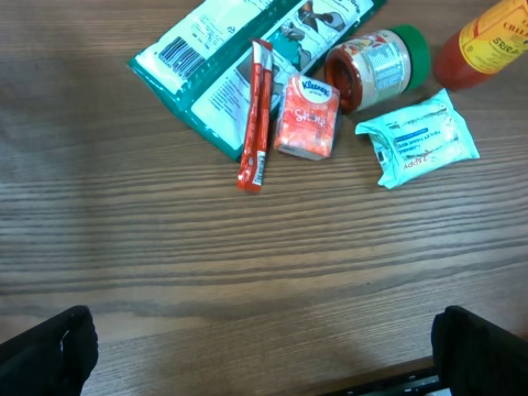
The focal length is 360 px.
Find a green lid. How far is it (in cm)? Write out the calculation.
Position in the image: (408, 33)
Opposite edges: (404, 25), (421, 83)
Size in the image = sqrt((421 - 404)^2 + (83 - 25)^2) = 60 px
Real size: about 5.8 cm
Depth = focal length * real size / size in the image = 360 * 5.8 / 60 = 34.8 cm
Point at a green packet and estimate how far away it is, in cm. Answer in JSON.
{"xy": [194, 66], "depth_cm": 34.5}
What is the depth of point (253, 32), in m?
0.36
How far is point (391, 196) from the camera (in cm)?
38.2
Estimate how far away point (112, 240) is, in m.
0.33
